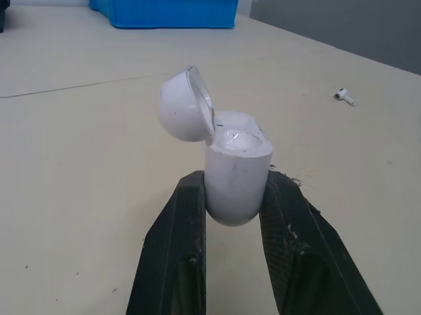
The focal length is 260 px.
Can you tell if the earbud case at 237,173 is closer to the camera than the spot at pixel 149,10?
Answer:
yep
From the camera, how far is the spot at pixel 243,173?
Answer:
7 centimeters
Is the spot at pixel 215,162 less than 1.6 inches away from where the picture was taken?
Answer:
nope
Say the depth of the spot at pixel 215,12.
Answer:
55 centimeters
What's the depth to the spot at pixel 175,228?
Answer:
7 centimeters
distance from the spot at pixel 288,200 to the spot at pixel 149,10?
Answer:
52 centimeters
